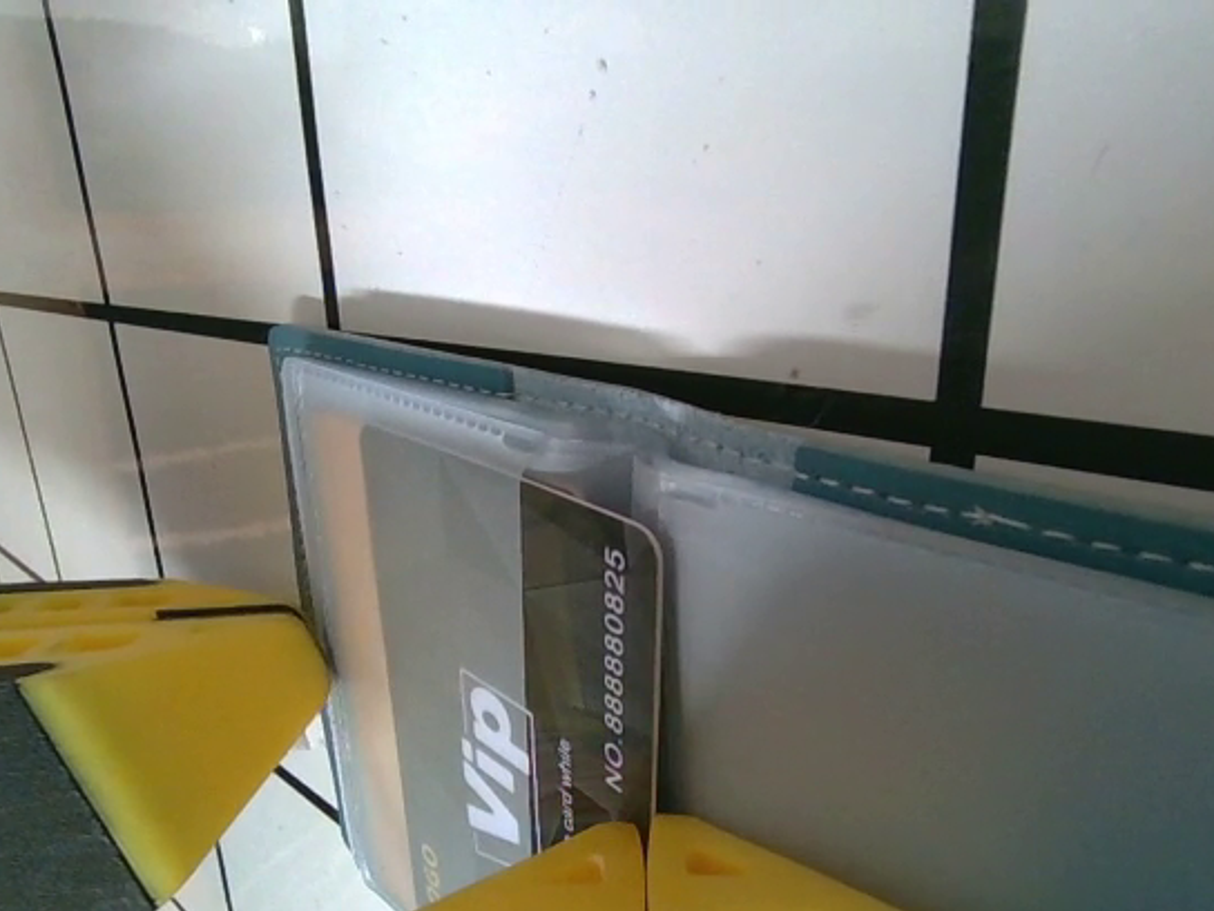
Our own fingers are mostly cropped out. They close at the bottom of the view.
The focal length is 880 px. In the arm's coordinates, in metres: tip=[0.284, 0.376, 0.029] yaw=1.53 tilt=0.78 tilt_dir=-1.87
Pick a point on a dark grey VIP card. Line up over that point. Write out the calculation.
Dark grey VIP card: pixel (521, 592)
Going straight down, the gripper lands at: (735, 809)
Gap right in the picture ≈ -0.017 m
Gap up in the picture ≈ 0.027 m
Picture right, in the arm's axes = (cos(yaw), sin(yaw)) = (cos(1.53), sin(1.53)) = (0.041, 0.999)
Picture up, in the arm's axes = (-sin(yaw), cos(yaw)) = (-0.999, 0.041)
Move = gap right × picture right + gap up × picture up = -0.017 × (0.041, 0.999) + 0.027 × (-0.999, 0.041) = (-0.028, -0.016) m
Target = tip + move = (0.284, 0.376) + (-0.028, -0.016) = (0.256, 0.360) m
Distance to move = √((-0.028)² + (-0.016)²) = 0.032 m
Lined up before the move (within 0.02 m)? 0.032 ≥ 0.02, so no
